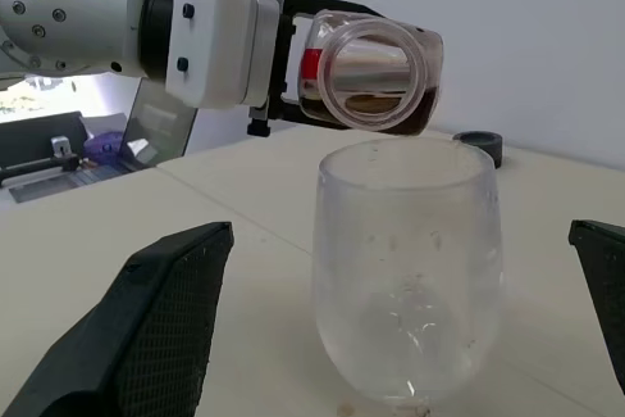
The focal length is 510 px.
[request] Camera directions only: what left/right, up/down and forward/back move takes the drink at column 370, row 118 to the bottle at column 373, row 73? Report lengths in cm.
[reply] Right: 0.1 cm, up: 1.6 cm and back: 0.8 cm.
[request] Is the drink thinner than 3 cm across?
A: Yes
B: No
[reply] B
